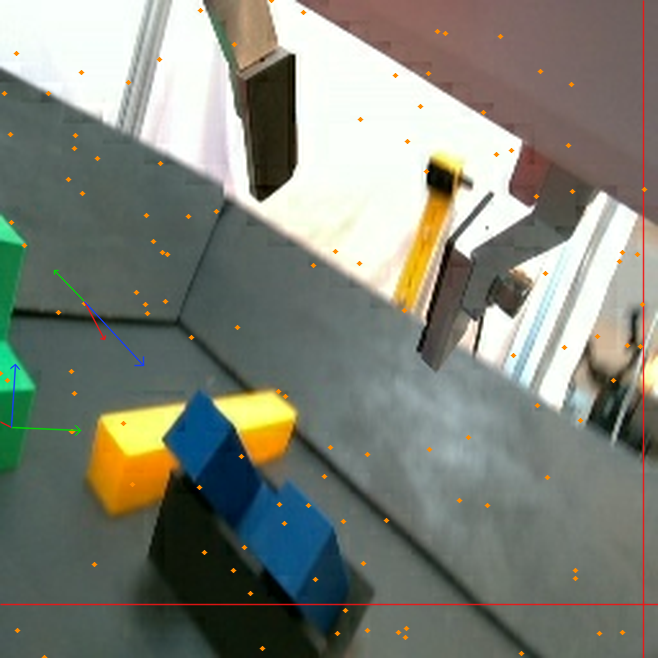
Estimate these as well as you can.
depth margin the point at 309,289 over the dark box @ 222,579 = 36 cm
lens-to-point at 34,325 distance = 41 cm
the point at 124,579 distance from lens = 23 cm
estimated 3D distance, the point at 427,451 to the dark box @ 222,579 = 29 cm
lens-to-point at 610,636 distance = 35 cm
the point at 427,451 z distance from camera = 45 cm
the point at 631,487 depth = 41 cm
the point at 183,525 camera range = 24 cm
